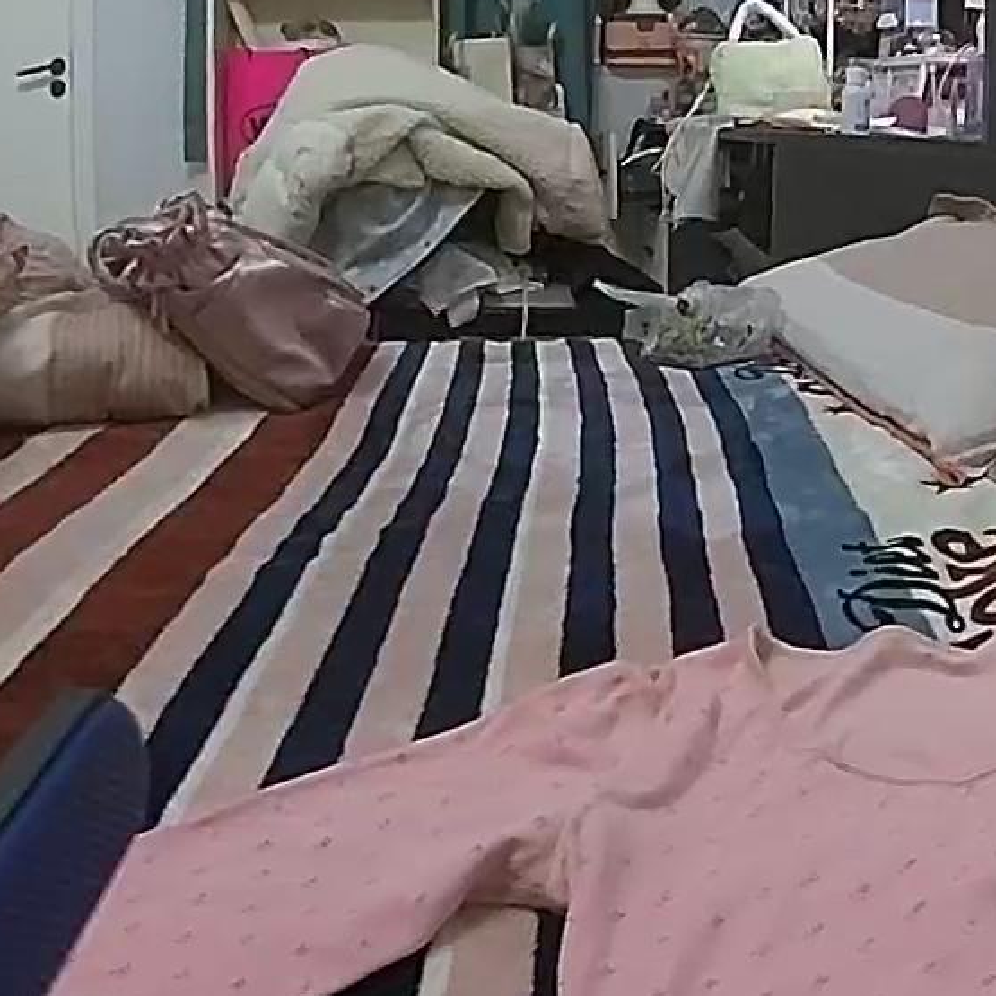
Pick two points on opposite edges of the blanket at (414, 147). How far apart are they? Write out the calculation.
Physical size ~ 63.3 cm
Endpoints: (253, 142), (592, 154)
Apparent size = sqrt((592 - 253)**2 + (154 - 142)**2) = 339 px
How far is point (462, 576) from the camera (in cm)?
74.4
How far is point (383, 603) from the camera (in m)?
0.698
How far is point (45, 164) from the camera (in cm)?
293.6
